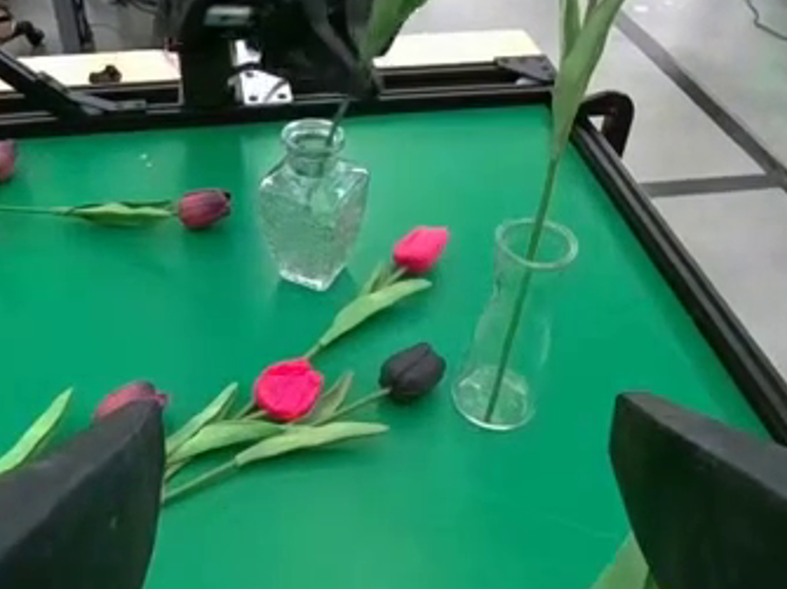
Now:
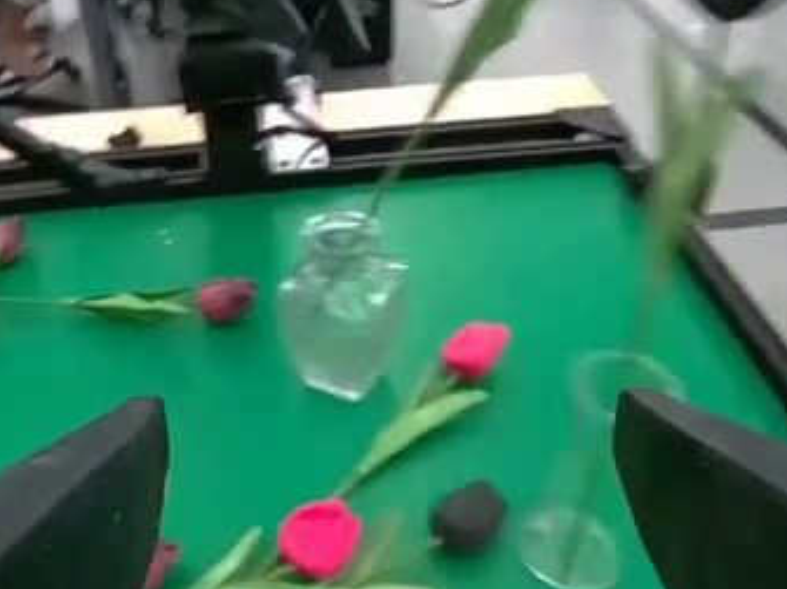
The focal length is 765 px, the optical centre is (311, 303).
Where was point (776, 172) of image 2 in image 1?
[710, 146]
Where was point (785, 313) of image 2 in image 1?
[712, 272]
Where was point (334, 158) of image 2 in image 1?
[297, 95]
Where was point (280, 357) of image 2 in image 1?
[255, 252]
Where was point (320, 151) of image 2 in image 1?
[285, 88]
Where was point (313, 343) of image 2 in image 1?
[285, 236]
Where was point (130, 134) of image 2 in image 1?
[110, 72]
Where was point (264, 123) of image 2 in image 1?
[237, 59]
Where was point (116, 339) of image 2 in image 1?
[104, 241]
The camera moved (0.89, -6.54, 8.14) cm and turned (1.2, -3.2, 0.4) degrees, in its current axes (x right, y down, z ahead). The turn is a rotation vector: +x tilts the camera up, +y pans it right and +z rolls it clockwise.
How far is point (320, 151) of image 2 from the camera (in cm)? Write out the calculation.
In image 1: (285, 88)
Lens distortion: small
Corrected for the turn = (285, 88) rotated by (-1.2, 3.2, -0.4) degrees = (326, 105)
Disparity in y = 105 - 151 = -46 px
Pixels from centre = 105 - 303 = -198 px
Depth = (focal length * move down - pixels from centre * move ahead) / disparity = (765 * (-6.54) - (-198) * 8.14) / (-46) = (-5003.1 - (-1611.72)) / (-46) = -3391.38 / (-46) = 73.7 cm
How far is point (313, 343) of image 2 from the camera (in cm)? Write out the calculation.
In image 1: (285, 236)
Lens distortion: small
Corrected for the turn = (285, 236) rotated by (-1.2, 3.2, -0.4) degrees = (327, 252)
Disparity in y = 252 - 343 = -91 px
Pixels from centre = 252 - 303 = -51 px
Depth = (focal length * move down - pixels from centre * move ahead) / disparity = (765 * (-6.54) - (-51) * 8.14) / (-91) = (-5003.1 - (-415.14)) / (-91) = -4587.96 / (-91) = 50.4 cm
